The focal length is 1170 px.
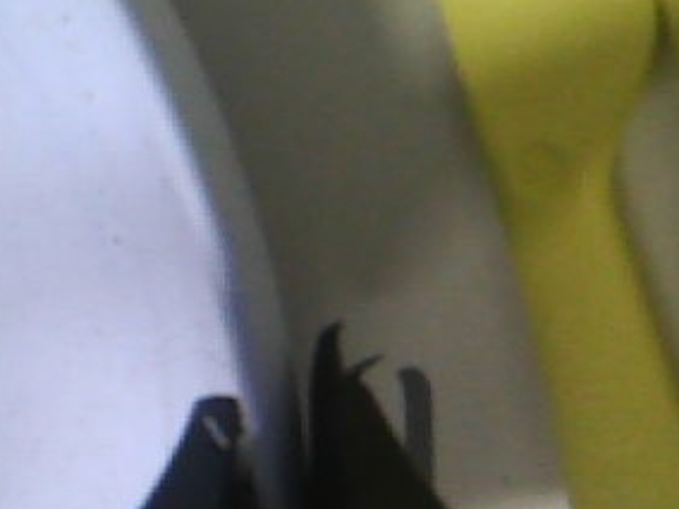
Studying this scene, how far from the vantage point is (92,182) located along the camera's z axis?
15.2 cm

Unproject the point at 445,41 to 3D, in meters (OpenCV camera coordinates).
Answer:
(0.012, -0.024, 0.131)

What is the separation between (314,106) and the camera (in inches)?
5.55

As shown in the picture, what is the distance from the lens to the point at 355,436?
103 mm

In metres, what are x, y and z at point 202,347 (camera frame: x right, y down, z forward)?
(-0.017, 0.012, 0.147)

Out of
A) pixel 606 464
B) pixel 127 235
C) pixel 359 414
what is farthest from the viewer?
pixel 127 235

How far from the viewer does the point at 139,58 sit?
0.473 ft

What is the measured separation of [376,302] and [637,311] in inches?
1.23

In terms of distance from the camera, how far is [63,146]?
153mm

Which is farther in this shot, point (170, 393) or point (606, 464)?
point (170, 393)

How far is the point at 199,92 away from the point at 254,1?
13 mm

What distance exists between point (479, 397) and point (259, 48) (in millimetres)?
49

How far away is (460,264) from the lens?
13.6 centimetres

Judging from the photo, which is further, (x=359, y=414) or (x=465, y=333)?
(x=465, y=333)

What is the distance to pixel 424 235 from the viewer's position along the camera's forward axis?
0.452 ft

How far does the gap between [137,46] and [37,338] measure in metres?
0.04

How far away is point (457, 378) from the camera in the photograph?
0.14m

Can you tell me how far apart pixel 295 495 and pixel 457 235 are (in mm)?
39

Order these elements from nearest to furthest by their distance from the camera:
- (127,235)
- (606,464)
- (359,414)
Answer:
(359,414), (606,464), (127,235)

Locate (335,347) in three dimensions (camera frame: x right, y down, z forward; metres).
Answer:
(0.000, 0.011, 0.139)

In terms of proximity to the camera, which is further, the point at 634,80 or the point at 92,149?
the point at 92,149

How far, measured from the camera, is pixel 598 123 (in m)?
0.12

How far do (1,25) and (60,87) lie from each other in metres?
0.01
